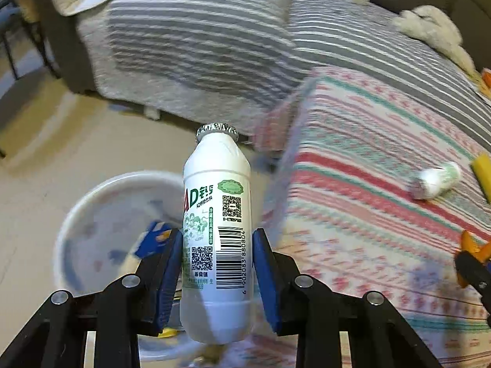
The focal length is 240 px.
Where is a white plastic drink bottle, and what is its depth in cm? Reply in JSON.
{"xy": [217, 219], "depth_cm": 11.0}
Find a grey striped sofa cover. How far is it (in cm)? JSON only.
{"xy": [200, 38], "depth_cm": 42.8}
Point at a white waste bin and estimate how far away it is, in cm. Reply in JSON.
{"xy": [102, 231], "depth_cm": 26.8}
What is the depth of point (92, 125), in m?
0.704
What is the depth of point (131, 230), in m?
0.309
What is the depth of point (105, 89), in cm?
65.0
